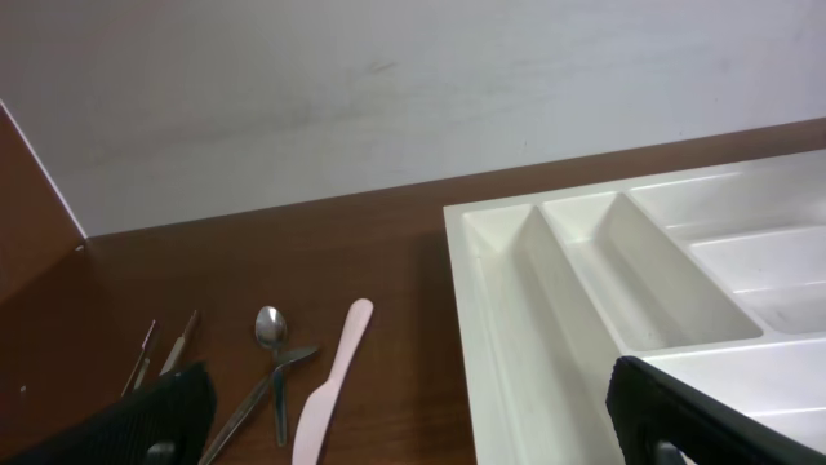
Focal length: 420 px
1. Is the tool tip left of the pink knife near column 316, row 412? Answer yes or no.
no
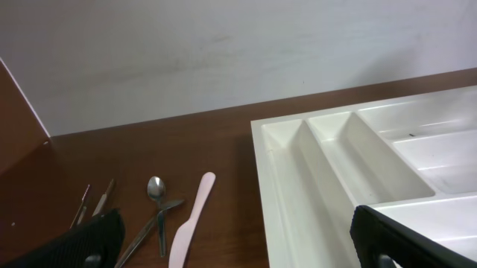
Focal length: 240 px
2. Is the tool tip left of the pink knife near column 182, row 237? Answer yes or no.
no
